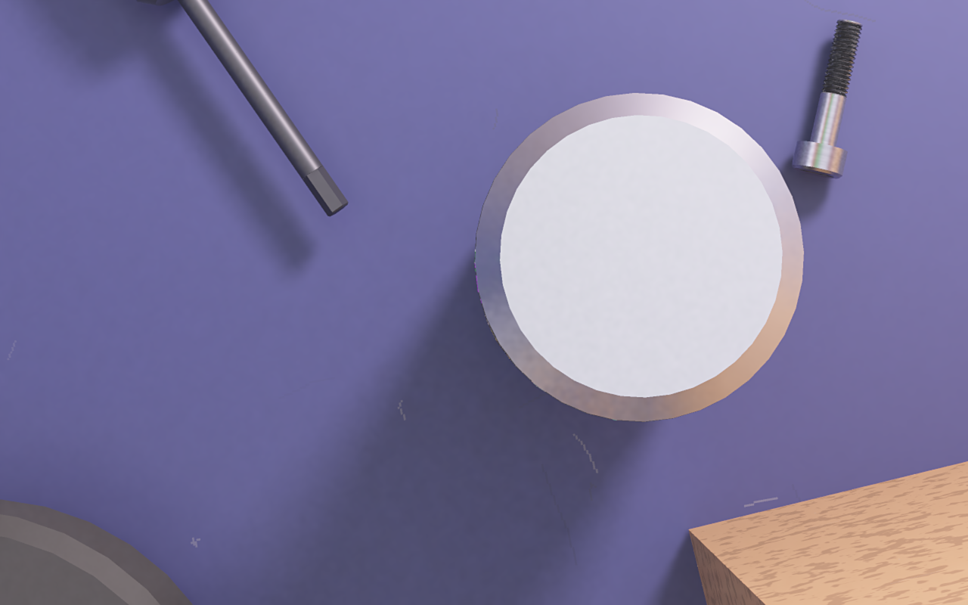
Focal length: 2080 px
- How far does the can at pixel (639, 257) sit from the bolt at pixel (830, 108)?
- approx. 14.1 cm
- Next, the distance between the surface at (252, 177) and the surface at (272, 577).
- approx. 9.0 cm
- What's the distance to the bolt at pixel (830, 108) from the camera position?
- approx. 45.7 cm
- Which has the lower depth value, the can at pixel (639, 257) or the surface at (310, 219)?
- the can at pixel (639, 257)
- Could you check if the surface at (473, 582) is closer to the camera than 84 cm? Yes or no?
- yes
